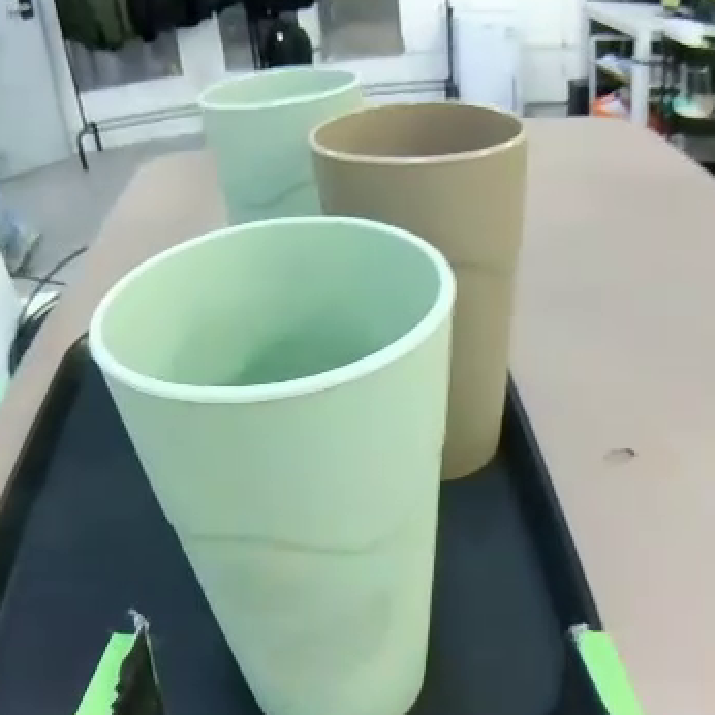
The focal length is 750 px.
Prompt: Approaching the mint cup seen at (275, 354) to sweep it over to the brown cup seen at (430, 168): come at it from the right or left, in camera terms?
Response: left

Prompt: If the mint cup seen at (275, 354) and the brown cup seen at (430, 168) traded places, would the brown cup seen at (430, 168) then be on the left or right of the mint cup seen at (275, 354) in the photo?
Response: left

